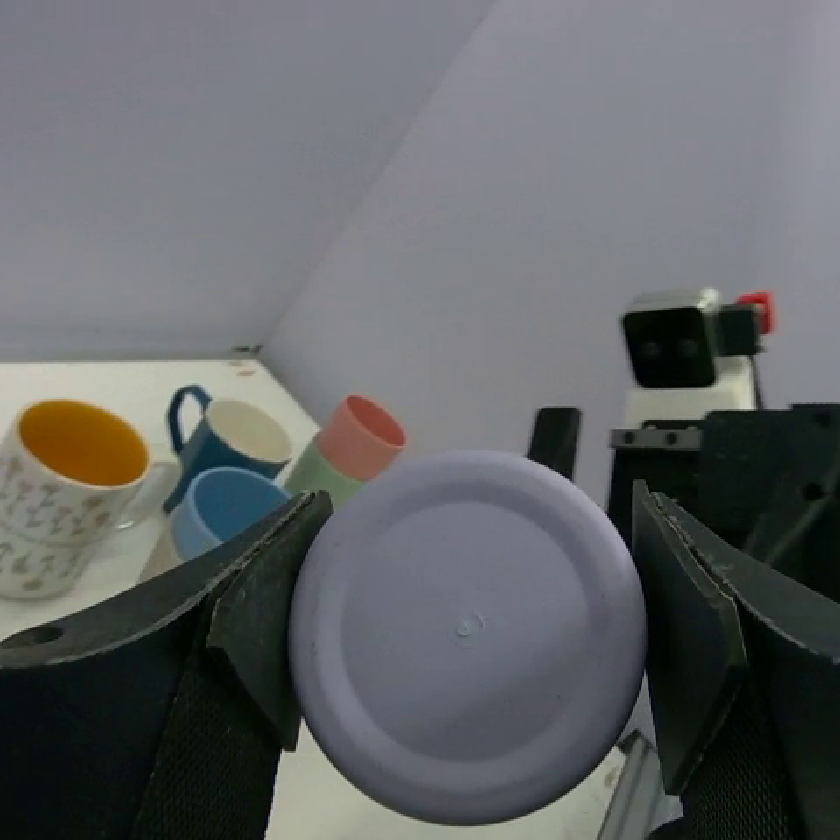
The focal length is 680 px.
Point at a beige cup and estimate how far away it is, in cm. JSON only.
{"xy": [32, 511], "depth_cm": 42.8}
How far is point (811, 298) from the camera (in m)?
0.728
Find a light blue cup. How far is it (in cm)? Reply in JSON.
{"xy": [226, 499], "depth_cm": 47.9}
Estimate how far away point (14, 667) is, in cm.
6.3
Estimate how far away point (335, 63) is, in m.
0.693
